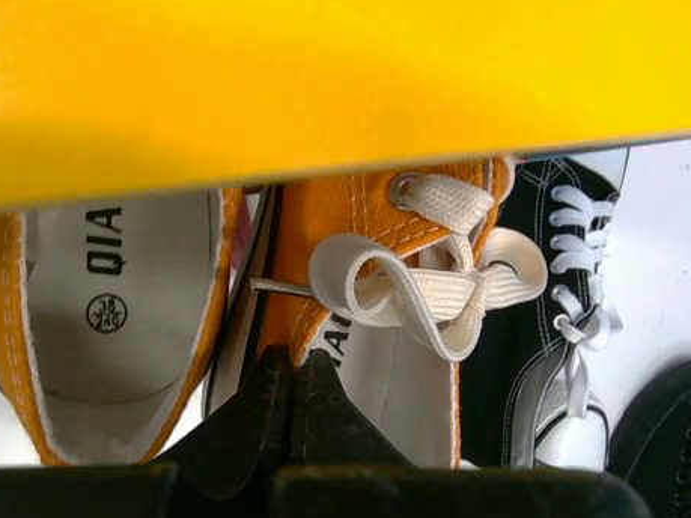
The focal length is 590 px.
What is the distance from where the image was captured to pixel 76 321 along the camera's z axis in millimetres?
149

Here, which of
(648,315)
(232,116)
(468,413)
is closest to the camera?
(232,116)

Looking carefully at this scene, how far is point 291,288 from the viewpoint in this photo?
0.133 metres

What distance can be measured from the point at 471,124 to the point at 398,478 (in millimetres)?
52

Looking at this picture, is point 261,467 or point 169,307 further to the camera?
point 169,307

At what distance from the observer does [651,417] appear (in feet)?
1.488

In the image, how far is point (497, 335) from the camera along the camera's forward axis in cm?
36.1

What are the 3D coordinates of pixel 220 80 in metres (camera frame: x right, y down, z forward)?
(-0.013, -0.018, 0.061)

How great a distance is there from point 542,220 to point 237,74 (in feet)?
1.090

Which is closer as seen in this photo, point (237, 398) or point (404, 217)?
point (237, 398)

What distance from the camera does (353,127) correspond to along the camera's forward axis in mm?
68

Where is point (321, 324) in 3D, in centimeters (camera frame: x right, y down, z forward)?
(-0.5, 1.4, 12.8)

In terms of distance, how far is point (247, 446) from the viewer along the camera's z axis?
82mm

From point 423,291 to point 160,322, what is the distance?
0.226 ft

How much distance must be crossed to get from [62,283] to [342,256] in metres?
0.081

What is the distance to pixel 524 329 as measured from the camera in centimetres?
35.4

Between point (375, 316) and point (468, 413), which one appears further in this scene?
point (468, 413)

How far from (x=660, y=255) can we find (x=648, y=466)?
0.163 metres

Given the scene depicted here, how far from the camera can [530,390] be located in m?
0.350

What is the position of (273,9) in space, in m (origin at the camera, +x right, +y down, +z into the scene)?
(-0.008, -0.026, 0.063)

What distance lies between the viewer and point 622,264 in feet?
1.505

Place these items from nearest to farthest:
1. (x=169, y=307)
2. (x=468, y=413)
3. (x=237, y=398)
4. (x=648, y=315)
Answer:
(x=237, y=398) → (x=169, y=307) → (x=468, y=413) → (x=648, y=315)

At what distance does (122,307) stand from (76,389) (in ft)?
0.077
